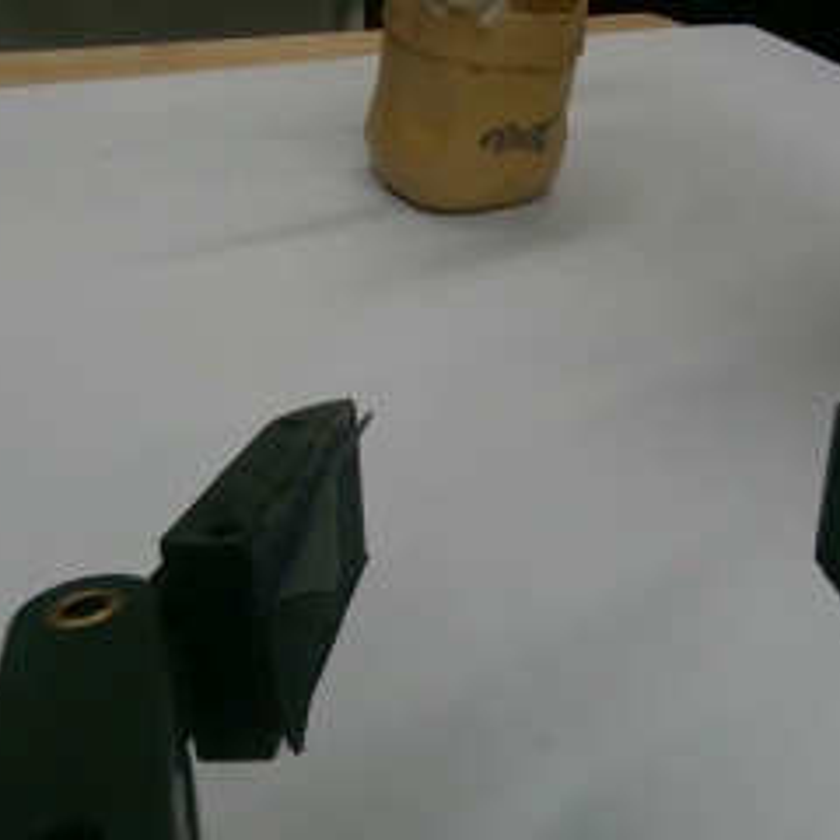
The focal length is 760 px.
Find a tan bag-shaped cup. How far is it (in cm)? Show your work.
Location: (470, 127)
Endpoints: (372, 105), (565, 105)
Apparent size = 565 - 372 = 193 px
Actual size: about 7.7 cm
Distance from the camera = focal length * actual size / apparent size = 760 * 7.7 / 193 = 30.3 cm
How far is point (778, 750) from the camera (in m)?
0.166
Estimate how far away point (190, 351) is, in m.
0.230
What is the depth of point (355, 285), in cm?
27.0
